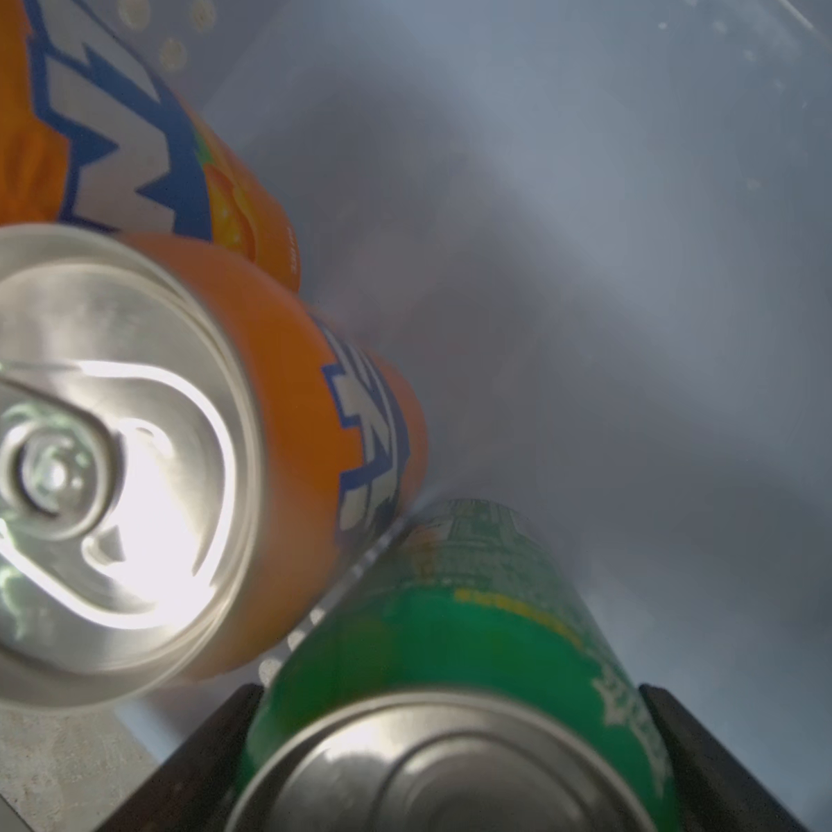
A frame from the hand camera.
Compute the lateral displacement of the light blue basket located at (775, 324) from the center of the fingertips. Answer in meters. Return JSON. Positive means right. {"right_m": 0.106}
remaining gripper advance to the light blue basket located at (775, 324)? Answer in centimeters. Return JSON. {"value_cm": 9.1}
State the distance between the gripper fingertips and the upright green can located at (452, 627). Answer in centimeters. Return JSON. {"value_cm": 4.3}
